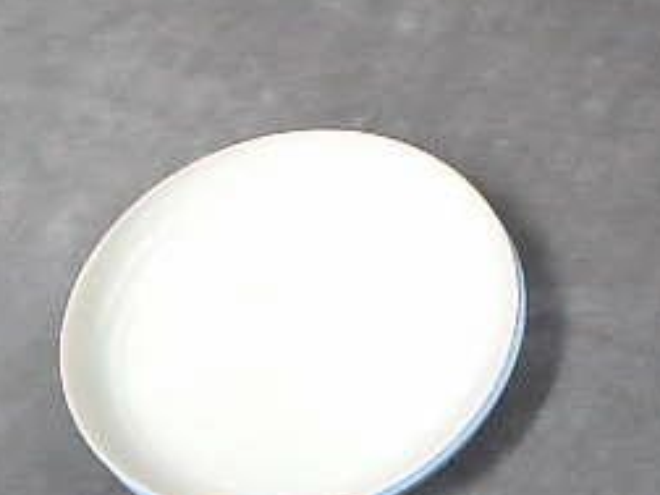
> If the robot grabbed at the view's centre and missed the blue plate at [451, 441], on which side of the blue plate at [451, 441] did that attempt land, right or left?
left
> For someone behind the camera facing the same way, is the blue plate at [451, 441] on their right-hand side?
yes
